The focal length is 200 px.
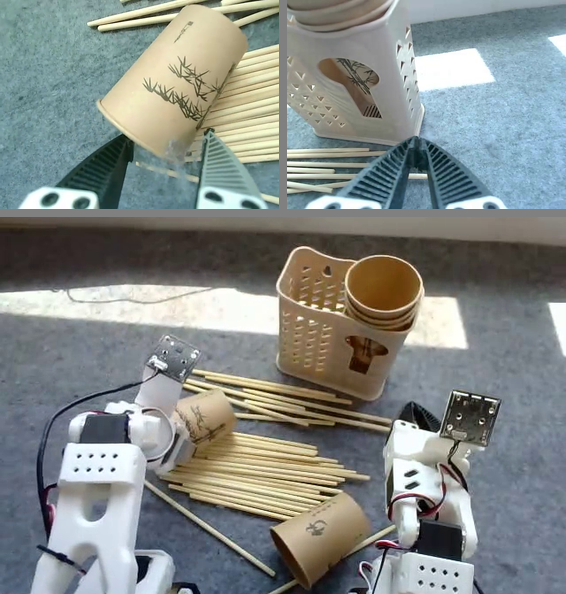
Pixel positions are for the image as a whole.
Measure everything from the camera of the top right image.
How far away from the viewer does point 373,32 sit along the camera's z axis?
120 millimetres

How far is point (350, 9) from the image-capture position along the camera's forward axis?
0.113 meters

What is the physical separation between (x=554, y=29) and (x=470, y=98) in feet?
0.820

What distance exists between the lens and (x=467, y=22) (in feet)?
1.367

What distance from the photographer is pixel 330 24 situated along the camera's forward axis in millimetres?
118

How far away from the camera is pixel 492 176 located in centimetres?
21.4

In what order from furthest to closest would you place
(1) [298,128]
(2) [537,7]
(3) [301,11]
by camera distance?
(2) [537,7], (1) [298,128], (3) [301,11]

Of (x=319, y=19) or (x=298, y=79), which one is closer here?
(x=319, y=19)

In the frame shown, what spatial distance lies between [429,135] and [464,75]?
0.121 metres

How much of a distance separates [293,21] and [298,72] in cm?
4.7

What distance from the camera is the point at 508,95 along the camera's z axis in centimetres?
28.5

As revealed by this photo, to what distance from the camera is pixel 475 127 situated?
253 mm

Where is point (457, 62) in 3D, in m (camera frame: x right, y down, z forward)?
(0.044, -0.071, 0.336)

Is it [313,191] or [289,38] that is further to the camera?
[313,191]

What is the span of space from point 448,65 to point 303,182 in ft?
0.847

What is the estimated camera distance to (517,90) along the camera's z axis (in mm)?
289

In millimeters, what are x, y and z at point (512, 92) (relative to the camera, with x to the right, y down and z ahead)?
(118, -18, 287)
